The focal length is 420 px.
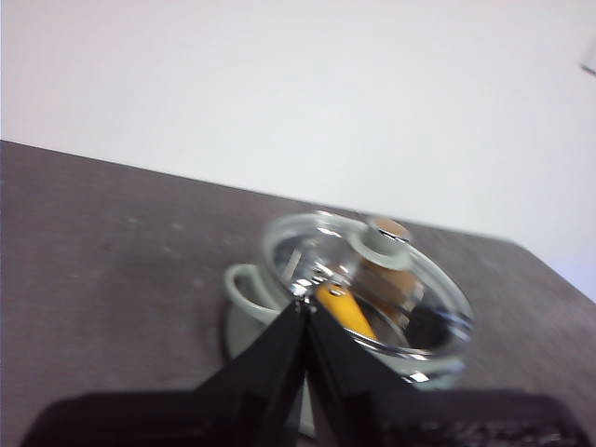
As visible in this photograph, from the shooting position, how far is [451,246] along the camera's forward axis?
98.9cm

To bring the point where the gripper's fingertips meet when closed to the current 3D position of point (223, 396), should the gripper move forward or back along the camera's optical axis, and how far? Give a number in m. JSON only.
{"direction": "back", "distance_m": 0.075}

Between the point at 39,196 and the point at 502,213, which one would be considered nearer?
the point at 39,196

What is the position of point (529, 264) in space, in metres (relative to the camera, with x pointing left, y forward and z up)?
(-0.560, 1.062, -0.100)

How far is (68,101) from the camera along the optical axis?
2.300ft

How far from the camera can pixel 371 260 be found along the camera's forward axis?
405mm

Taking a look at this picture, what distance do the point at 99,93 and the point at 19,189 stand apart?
0.688 ft

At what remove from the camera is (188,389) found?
40.8 centimetres

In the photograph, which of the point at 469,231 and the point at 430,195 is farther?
the point at 469,231

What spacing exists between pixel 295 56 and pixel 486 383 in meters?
0.62

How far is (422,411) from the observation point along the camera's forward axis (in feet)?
0.18

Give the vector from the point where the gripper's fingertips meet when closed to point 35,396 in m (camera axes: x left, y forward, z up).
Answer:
(0.224, 0.220, -0.117)

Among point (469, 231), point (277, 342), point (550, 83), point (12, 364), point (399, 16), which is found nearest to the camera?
point (277, 342)

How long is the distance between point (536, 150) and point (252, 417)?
116.6 centimetres

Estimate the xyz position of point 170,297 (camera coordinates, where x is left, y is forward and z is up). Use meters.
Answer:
(0.163, 0.516, -0.090)

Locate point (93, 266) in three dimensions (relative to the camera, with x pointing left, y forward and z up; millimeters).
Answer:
(256, 516, -52)

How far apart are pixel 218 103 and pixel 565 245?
111.1 cm

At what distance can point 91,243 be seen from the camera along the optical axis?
55.5cm

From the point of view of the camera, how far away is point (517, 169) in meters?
1.07

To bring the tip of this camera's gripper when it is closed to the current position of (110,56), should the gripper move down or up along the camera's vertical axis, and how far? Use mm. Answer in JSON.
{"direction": "up", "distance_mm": 297}

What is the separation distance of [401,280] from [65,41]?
62.0 cm

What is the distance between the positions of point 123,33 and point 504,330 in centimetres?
79.6

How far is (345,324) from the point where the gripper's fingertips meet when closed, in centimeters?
27.3

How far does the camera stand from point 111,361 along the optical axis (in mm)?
408

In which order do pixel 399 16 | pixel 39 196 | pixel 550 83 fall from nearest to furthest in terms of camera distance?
pixel 39 196 < pixel 399 16 < pixel 550 83

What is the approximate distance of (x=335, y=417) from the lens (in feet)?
0.26

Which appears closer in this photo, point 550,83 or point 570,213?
point 550,83
